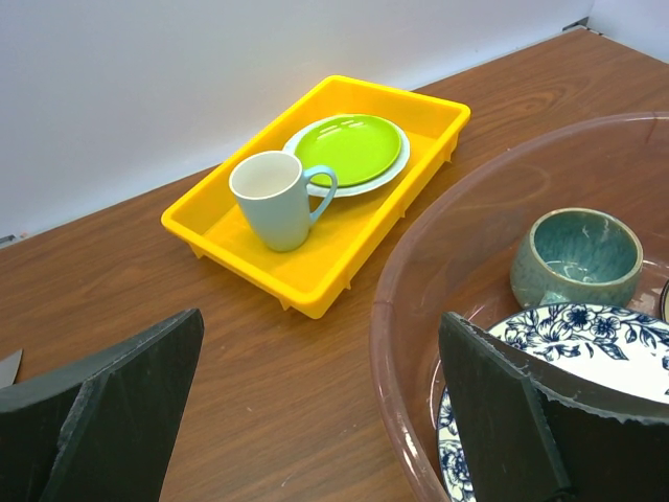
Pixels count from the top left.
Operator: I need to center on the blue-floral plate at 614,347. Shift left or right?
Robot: I'm going with right.
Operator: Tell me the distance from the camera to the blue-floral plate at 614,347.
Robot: I'd estimate 0.309 meters.
